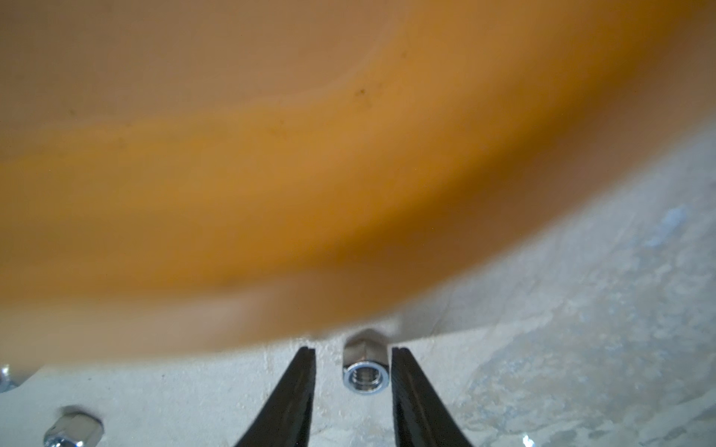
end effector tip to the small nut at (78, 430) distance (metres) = 0.14
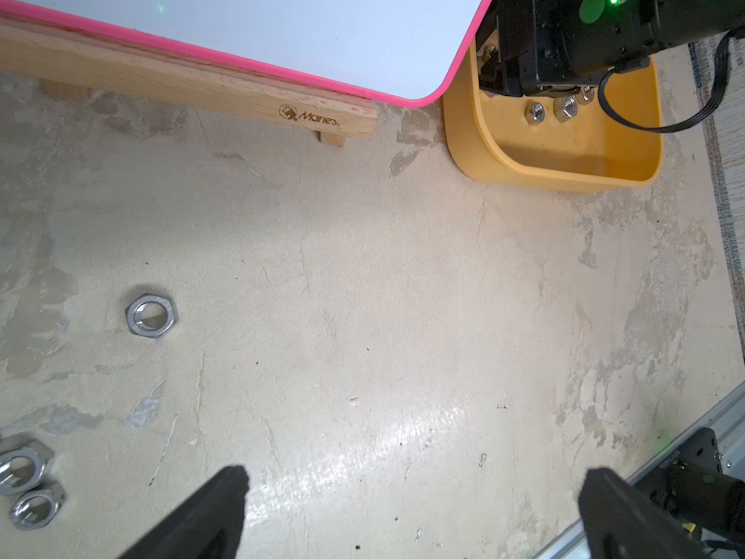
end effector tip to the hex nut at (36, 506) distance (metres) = 0.23
